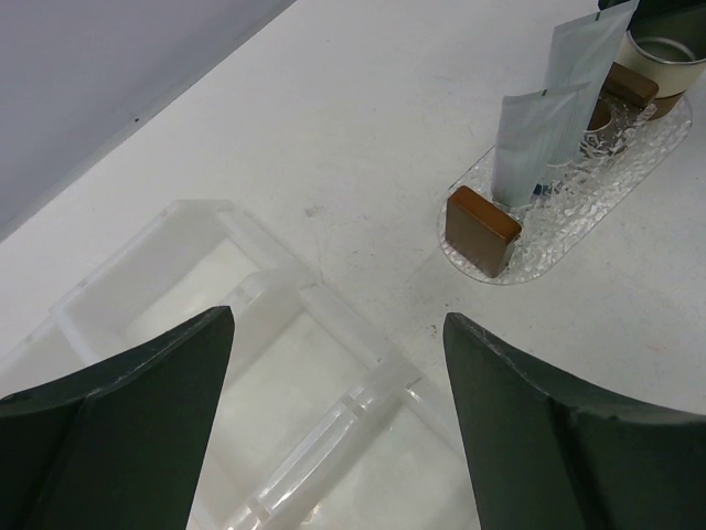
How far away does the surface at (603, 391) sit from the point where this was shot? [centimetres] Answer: 8.1 centimetres
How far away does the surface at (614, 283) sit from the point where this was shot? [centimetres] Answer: 37.5 centimetres
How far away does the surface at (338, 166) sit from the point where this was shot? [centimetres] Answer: 46.8 centimetres
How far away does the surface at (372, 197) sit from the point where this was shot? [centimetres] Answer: 44.7 centimetres
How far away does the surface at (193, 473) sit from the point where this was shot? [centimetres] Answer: 11.7 centimetres
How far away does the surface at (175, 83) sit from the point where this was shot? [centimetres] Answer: 56.9 centimetres
